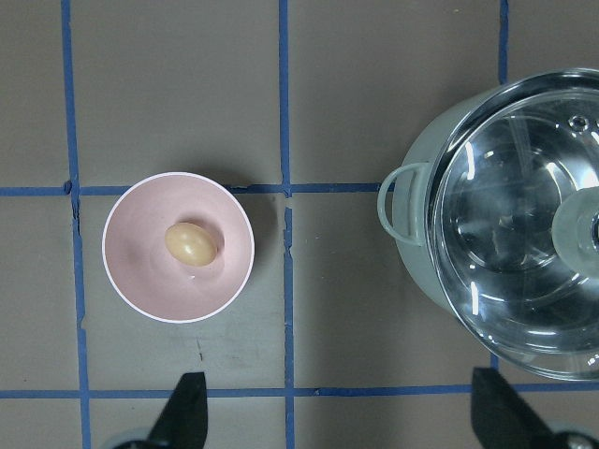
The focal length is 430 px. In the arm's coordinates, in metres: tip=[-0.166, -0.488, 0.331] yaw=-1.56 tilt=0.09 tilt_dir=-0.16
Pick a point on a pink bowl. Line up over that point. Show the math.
Pink bowl: at (169, 290)
Where the gripper would land: (311, 268)
Gap right in the picture ≈ -0.154 m
Gap up in the picture ≈ -0.017 m
Picture right, in the arm's axes = (cos(yaw), sin(yaw)) = (cos(-1.56), sin(-1.56)) = (0.011, -1.000)
Picture up, in the arm's axes = (-sin(yaw), cos(yaw)) = (1.000, 0.011)
Move = gap right × picture right + gap up × picture up = -0.154 × (0.011, -1.000) + (-0.017) × (1.000, 0.011) = (-0.019, 0.154) m
Goal = tip + move = (-0.166, -0.488) + (-0.019, 0.154) = (-0.185, -0.334) m
Distance to move = √((-0.019)² + 0.154²) = 0.155 m
Lined up before moving (within 0.02 m)? 0.155 ≥ 0.02, so no
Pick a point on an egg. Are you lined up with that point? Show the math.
Egg: at (190, 243)
Where the gripper would land: (311, 268)
Gap right in the picture ≈ -0.128 m
Gap up in the picture ≈ 0.033 m
Picture right, in the arm's axes = (cos(yaw), sin(yaw)) = (cos(-1.56), sin(-1.56)) = (0.011, -1.000)
Picture up, in the arm's axes = (-sin(yaw), cos(yaw)) = (1.000, 0.011)
Move = gap right × picture right + gap up × picture up = -0.128 × (0.011, -1.000) + 0.033 × (1.000, 0.011) = (0.032, 0.128) m
Goal = tip + move = (-0.166, -0.488) + (0.032, 0.128) = (-0.134, -0.360) m
Distance to move = √(0.032² + 0.128²) = 0.132 m
Lined up (within 0.02 m)? 0.132 ≥ 0.02, so no
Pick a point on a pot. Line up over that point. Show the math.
Pot: at (493, 224)
Where the gripper would land: (311, 268)
Gap right in the picture ≈ 0.192 m
Gap up in the picture ≈ 0.047 m
Picture right, in the arm's axes = (cos(yaw), sin(yaw)) = (cos(-1.56), sin(-1.56)) = (0.011, -1.000)
Picture up, in the arm's axes = (-sin(yaw), cos(yaw)) = (1.000, 0.011)
Move = gap right × picture right + gap up × picture up = 0.192 × (0.011, -1.000) + 0.047 × (1.000, 0.011) = (0.049, -0.191) m
Goal = tip + move = (-0.166, -0.488) + (0.049, -0.191) = (-0.117, -0.679) m
Distance to move = √(0.049² + (-0.191)²) = 0.197 m
Lined up before moving (within 0.02 m)? 0.197 ≥ 0.02, so no
